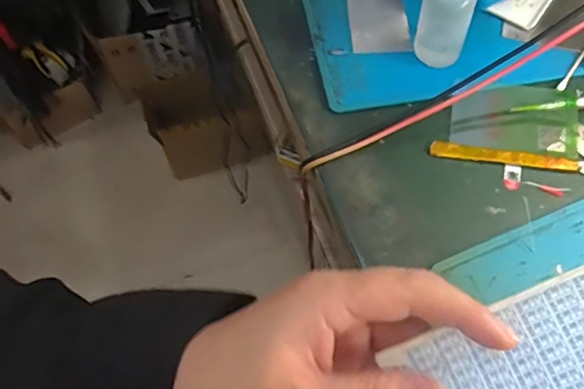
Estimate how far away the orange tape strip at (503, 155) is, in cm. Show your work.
Edges: (428, 148), (579, 165)
Physical size ≈ 10.1 cm
Apparent size = sqrt((579 - 428)^2 + (165 - 148)^2) = 152 px
Focal length ≈ 550 px
Depth = focal length * physical size / apparent size = 550 * 10.1 / 152 = 36.5 cm
